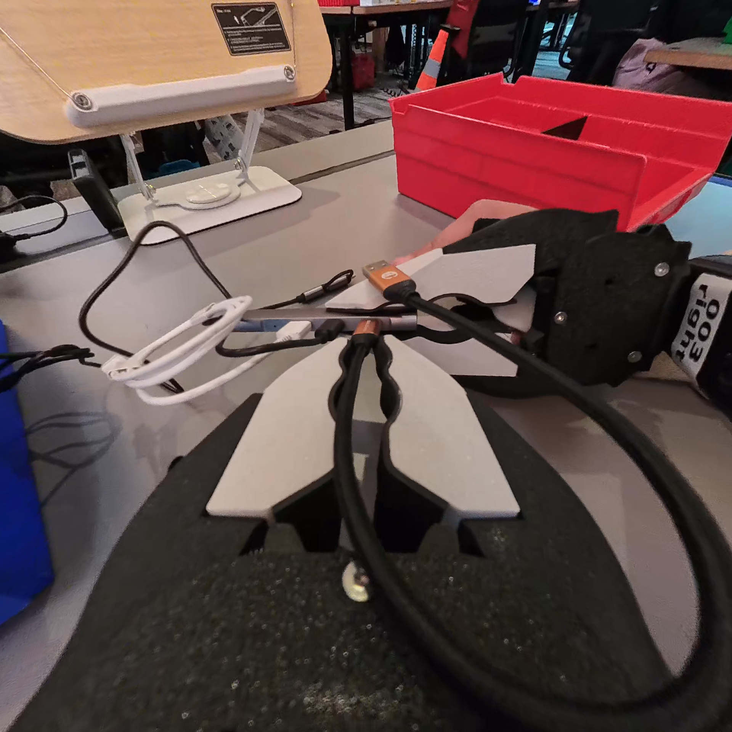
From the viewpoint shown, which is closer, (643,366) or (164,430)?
(643,366)

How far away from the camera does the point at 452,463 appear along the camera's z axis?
0.07m

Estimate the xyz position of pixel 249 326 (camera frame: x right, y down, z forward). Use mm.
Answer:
(-61, -21, 160)

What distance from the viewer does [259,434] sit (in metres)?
0.08

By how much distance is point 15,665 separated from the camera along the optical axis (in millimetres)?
136

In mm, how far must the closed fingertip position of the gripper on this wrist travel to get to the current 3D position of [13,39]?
371

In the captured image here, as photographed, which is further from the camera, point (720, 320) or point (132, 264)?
point (132, 264)

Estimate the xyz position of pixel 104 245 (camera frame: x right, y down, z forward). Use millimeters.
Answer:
(-314, -145, 369)

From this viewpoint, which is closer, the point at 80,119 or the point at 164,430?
the point at 164,430

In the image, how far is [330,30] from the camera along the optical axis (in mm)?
3354

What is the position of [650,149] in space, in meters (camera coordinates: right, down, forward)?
(0.326, -0.248, 0.352)

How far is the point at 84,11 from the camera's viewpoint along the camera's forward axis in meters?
0.25

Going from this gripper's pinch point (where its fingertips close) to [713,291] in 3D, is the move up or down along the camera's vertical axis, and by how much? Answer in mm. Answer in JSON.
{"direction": "up", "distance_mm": 18}

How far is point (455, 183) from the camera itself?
1.154 ft

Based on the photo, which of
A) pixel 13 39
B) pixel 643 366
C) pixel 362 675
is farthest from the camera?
pixel 13 39

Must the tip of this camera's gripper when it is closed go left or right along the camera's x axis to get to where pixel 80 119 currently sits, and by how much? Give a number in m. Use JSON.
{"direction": "left", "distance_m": 0.234}

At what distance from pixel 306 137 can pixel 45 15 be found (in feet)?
10.32

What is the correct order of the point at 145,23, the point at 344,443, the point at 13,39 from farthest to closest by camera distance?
the point at 145,23 > the point at 13,39 > the point at 344,443

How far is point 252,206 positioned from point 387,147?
0.988 feet

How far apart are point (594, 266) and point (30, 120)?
1.365 feet

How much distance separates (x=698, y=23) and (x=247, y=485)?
235.9 centimetres

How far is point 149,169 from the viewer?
1706 mm

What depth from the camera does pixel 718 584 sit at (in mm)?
44

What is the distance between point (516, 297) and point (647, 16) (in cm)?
236.9

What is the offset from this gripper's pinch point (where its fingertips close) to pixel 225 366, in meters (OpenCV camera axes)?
(-0.110, 0.011, 0.099)

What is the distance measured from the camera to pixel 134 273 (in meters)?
0.33
